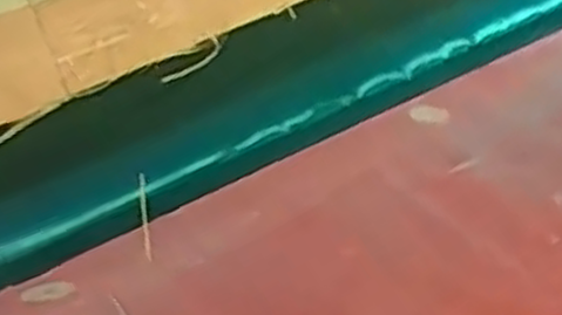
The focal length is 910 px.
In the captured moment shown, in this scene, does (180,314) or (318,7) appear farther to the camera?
(318,7)

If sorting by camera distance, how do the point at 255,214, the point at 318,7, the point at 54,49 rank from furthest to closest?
the point at 318,7 → the point at 54,49 → the point at 255,214

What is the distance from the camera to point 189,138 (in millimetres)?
955

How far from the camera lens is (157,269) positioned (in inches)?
30.83

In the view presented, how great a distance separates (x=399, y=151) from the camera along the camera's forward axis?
0.897 m

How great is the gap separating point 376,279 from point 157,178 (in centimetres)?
28.0

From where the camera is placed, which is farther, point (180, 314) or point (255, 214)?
point (255, 214)

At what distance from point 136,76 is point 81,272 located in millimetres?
269

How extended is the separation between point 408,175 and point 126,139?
28.6cm

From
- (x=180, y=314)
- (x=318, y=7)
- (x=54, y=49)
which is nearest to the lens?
(x=180, y=314)

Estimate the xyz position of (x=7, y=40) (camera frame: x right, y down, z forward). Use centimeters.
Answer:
(-27.0, -11.6, 89.1)

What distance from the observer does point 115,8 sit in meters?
0.938

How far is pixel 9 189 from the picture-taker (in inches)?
35.38

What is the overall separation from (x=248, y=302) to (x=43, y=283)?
172mm

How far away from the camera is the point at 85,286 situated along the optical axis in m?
0.762

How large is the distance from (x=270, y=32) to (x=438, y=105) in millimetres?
226

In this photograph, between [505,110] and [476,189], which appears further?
[505,110]

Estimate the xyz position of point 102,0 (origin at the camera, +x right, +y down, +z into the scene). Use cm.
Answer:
(-18.1, -15.9, 92.5)

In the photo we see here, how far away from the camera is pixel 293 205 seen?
2.760 feet

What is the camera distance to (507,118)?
0.936 meters

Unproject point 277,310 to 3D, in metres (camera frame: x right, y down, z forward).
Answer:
(-0.003, 0.125, 0.732)

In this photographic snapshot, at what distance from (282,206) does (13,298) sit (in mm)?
258

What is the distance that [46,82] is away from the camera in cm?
94.3
